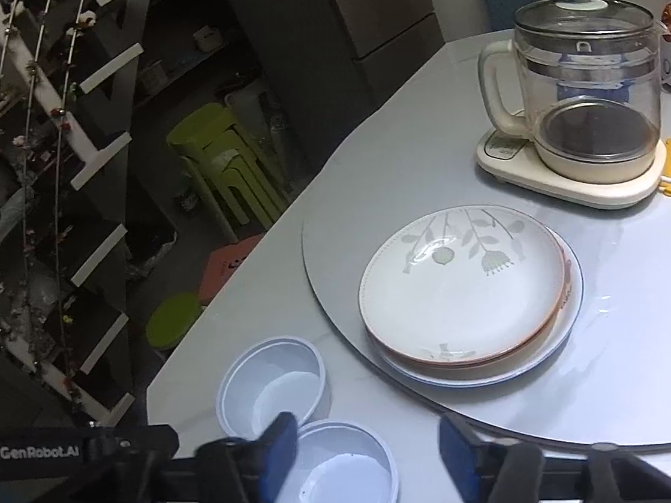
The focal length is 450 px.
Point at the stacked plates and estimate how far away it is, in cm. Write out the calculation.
Location: (466, 297)
Endpoints: (360, 314), (582, 279)
Apparent size = √((582 − 360)² + (314 − 279)²) = 225 px
Real size ≈ 19.7 cm
Distance from the camera = focal length × real size / apparent size = 450 × 19.7 / 225 = 39.4 cm
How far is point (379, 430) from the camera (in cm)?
39.5
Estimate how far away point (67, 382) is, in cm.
121.3
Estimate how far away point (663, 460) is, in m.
0.280
